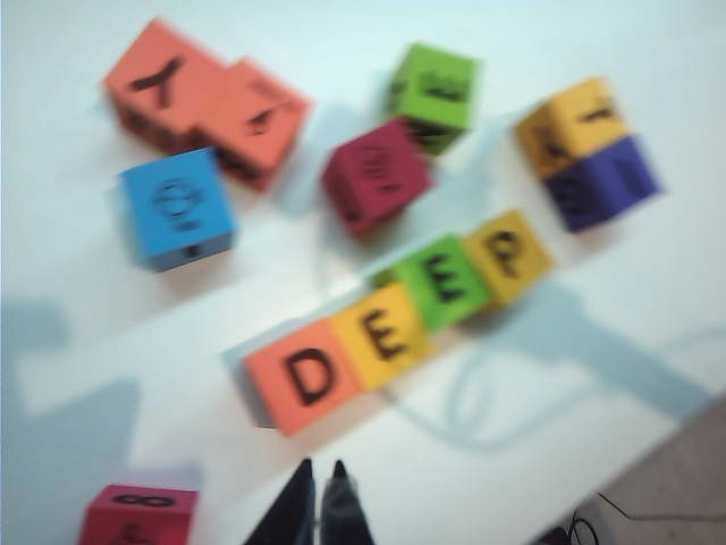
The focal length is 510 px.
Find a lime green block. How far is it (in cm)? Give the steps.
Position in the image: (447, 290)
Opposite edges: (412, 254), (452, 323)
Apparent size = sqrt((452 - 412)^2 + (323 - 254)^2) = 80 px
Real size: about 4.9 cm
Depth = focal length * real size / apparent size = 510 * 4.9 / 80 = 31.2 cm
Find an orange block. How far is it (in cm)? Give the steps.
Position in the image: (301, 374)
Opposite edges: (263, 398), (345, 355)
Apparent size = sqrt((345 - 263)^2 + (398 - 355)^2) = 93 px
Real size: about 5.0 cm
Depth = focal length * real size / apparent size = 510 * 5.0 / 93 = 27.4 cm
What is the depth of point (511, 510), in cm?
36.6
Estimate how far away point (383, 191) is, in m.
0.317
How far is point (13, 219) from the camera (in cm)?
30.3
